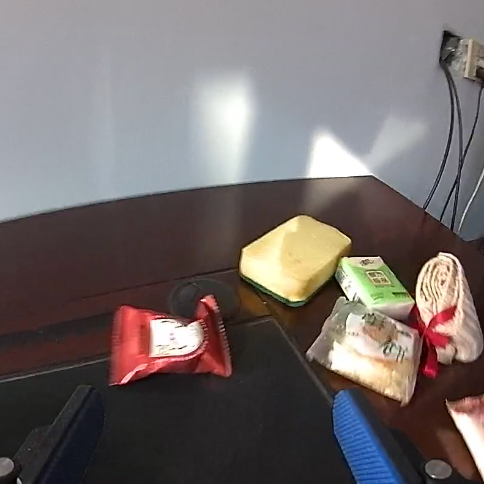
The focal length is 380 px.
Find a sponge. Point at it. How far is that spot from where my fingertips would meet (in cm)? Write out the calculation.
Where the fingertips would meet: at (215, 387), depth: about 13.1 cm
Sponge: at (290, 260), depth: about 32.5 cm
Ahead = object depth - fingertip depth = 32.5 - 13.1 = 19.4 cm
Right of the fingertips: about 6.5 cm
Down from the fingertips: about -6.1 cm
Straight-line distance = sqrt(ahead^2 + right^2 + down^2) = sqrt(19.4^2 + 6.5^2 + (-6.1)^2) = 21.3 cm
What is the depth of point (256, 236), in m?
0.412
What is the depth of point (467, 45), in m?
0.488
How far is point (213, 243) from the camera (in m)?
0.396
